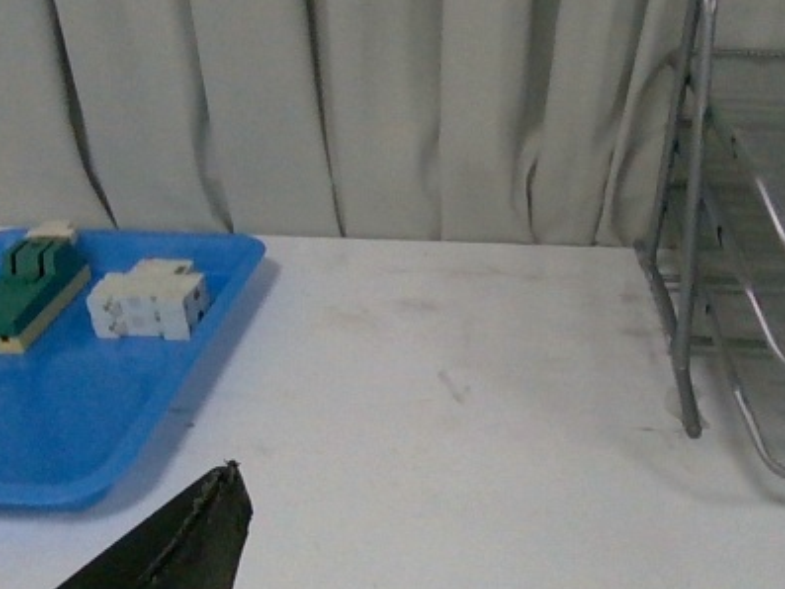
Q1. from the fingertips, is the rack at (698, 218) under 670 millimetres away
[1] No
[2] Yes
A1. 2

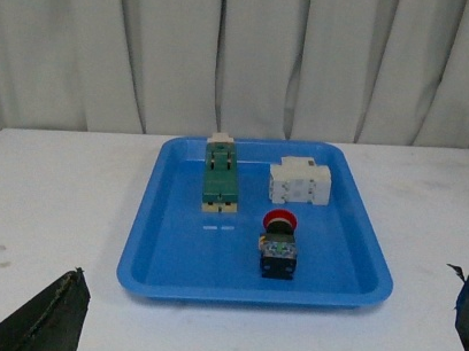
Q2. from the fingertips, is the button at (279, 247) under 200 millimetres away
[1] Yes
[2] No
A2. 2

